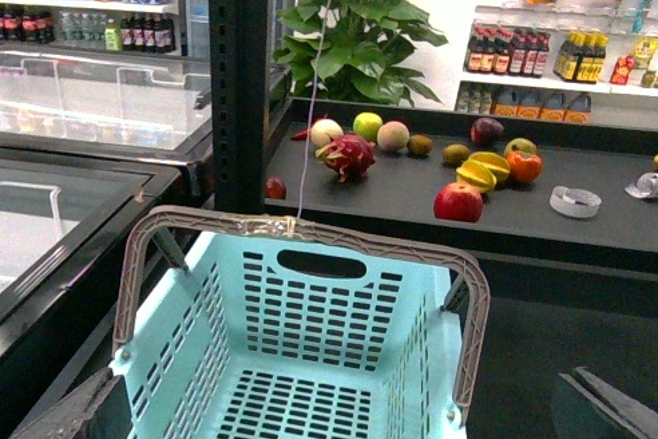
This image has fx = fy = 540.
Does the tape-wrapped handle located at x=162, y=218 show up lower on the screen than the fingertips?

no

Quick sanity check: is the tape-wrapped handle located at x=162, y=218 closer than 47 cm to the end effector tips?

yes

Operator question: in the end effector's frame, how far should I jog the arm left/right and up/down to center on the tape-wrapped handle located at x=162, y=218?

10.8 cm to the left; 10.1 cm down

